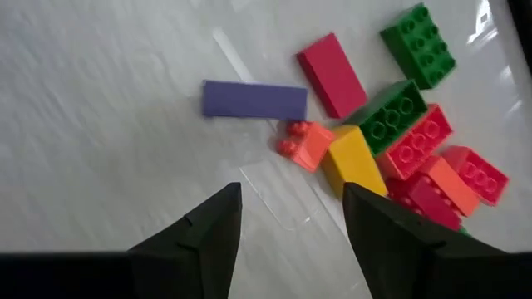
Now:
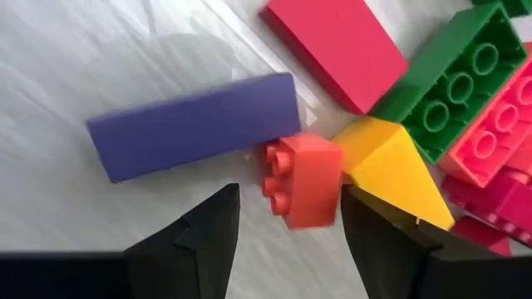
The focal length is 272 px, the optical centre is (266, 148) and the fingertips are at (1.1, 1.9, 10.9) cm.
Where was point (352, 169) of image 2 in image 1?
[329, 144]
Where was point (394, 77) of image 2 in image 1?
[359, 104]
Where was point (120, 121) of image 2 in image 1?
[222, 84]
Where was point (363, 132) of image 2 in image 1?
[339, 128]
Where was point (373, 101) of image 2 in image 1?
[346, 114]
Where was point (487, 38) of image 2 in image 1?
[407, 96]
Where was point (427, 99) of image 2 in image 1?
[374, 119]
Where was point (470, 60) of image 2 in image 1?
[398, 105]
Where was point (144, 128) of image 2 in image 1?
[232, 91]
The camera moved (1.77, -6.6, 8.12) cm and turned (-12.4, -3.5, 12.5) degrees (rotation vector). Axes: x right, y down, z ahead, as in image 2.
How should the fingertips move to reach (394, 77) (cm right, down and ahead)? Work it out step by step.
Same point in image 1: (359, 104)
Lens distortion: small
Without the rotation = (359, 104) rotated by (12.4, 3.5, -12.5) degrees = (366, 15)
Disparity in y = 15 − 77 = -62 px
Pixels from centre = 15 − 148 = -133 px
Depth = (focal length × move down − pixels from centre × move ahead) / disparity = (272 × (-6.6) − (-133) × 8.12) / (-62) = (-1795.2 − (-1079.96)) / (-62) = -715.24 / (-62) = 11.5 cm
Right of the camera = (x − centre x) × depth / focal length = (394 − 266) × 11.5 / 272 = 5.4 cm
Down from the camera = (y − centre y) × depth / focal length = (77 − 148) × 11.5 / 272 = -3.0 cm
Offset = (right, down, depth) − fingertips = (5.4, -3.0, 11.5) − (1.1, 1.9, 10.9) = (4.3, -4.9, 0.6) cm
Between the fingers? no
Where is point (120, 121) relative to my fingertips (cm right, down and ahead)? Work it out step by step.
Same point in image 1: (222, 84)
Lens distortion: small
Without the rotation = (222, 84) rotated by (12.4, 3.5, -12.5) degrees = (216, 29)
Disparity in x = 216 − 120 = 96 px
Pixels from centre = 216 − 266 = -50 px
Depth = (focal length × move right − pixels from centre × move ahead) / disparity = (272 × 1.77 − (-50) × 8.12) / 96 = (481.44 − (-406)) / 96 = 887.44 / 96 = 9.2 cm
Right of the camera = (x − centre x) × depth / focal length = (120 − 266) × 9.2 / 272 = -4.9 cm
Down from the camera = (y − centre y) × depth / focal length = (121 − 148) × 9.2 / 272 = -0.9 cm
Offset = (right, down, depth) − fingertips = (-4.9, -0.9, 9.2) − (1.1, 1.9, 10.9) = (-6.0, -2.8, -1.7) cm
Between the fingers? no
